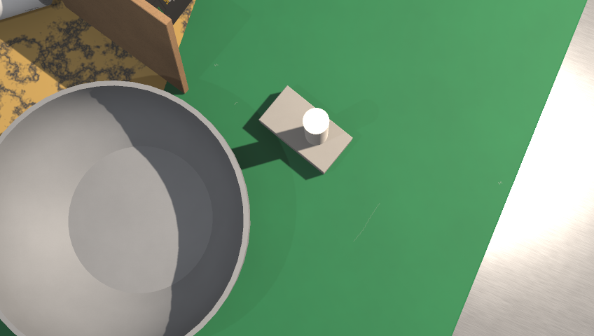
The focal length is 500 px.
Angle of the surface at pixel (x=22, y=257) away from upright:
32°
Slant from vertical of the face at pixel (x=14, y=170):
18°
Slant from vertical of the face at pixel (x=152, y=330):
32°
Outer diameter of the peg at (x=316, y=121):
2.1 centimeters
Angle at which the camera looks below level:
85°
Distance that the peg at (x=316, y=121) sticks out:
6.8 centimeters
